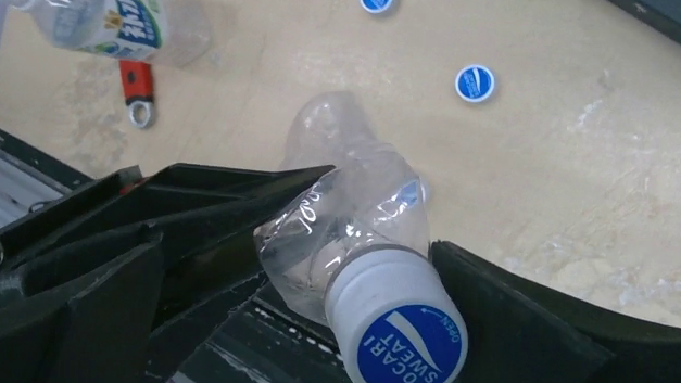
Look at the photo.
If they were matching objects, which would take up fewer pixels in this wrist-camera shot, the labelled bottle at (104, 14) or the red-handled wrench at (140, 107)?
the red-handled wrench
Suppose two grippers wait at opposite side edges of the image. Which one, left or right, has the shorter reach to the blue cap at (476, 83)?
right
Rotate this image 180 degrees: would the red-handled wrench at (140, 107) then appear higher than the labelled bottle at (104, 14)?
yes
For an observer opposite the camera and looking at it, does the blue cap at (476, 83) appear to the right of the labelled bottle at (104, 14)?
no
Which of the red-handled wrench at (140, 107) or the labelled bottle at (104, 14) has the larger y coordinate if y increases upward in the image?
the labelled bottle
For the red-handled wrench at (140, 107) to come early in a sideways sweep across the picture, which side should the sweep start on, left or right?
left
